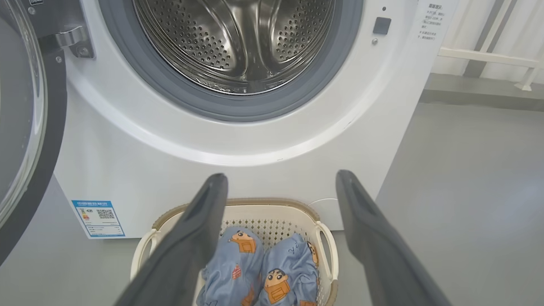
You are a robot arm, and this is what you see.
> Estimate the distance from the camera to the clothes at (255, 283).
That's 45.8 cm.
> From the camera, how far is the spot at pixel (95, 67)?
About 35.4 cm from the camera.
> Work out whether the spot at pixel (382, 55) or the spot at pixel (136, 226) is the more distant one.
Probably the spot at pixel (136, 226).
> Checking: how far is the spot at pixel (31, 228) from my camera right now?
58.2 cm.
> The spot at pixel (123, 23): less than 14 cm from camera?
No
